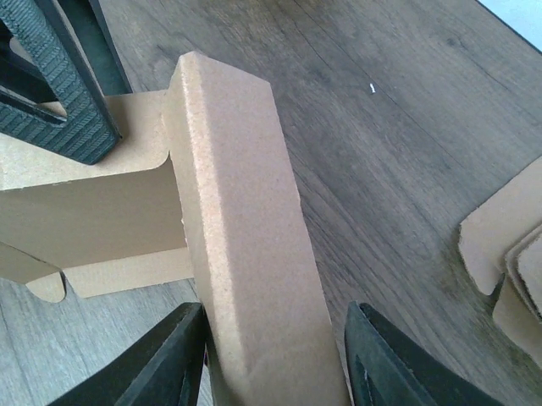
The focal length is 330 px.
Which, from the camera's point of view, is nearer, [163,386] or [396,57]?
[163,386]

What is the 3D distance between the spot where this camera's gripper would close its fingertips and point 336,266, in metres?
0.214

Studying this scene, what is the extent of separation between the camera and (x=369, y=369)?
0.078 m

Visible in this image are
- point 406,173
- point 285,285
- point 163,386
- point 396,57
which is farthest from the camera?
point 396,57

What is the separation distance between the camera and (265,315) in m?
0.083

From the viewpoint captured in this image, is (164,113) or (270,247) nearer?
(270,247)

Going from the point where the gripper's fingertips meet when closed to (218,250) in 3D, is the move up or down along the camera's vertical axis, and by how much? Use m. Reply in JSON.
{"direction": "up", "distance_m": 0.022}

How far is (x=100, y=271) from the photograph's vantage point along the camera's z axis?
27.4cm

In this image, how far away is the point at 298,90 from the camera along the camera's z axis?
375mm

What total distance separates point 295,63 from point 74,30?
301 mm

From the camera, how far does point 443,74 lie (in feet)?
1.324

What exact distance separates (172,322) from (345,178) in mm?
282

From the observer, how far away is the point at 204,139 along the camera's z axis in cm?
9.1

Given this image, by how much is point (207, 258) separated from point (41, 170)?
0.075 metres

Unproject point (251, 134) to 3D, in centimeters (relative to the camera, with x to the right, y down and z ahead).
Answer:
(-0.5, -2.1, 10.2)

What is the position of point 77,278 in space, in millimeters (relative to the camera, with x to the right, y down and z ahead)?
(-159, 63, 271)

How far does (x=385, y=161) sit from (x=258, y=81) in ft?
0.873

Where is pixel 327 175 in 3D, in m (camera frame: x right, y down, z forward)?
(0.059, -0.028, 0.335)

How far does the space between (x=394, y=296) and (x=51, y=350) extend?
0.941 feet

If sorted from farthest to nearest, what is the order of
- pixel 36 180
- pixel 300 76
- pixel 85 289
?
pixel 300 76 > pixel 85 289 > pixel 36 180

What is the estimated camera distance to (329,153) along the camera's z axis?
34.6 centimetres

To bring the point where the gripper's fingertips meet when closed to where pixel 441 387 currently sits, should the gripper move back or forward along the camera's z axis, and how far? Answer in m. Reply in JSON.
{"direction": "back", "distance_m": 0.042}

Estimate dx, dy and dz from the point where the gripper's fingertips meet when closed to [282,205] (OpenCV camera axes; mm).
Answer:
(2, -34, 3)

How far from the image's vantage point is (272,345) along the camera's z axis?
0.081 meters

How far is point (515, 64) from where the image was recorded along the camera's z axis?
420 millimetres

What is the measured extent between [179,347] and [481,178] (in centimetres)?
37.4
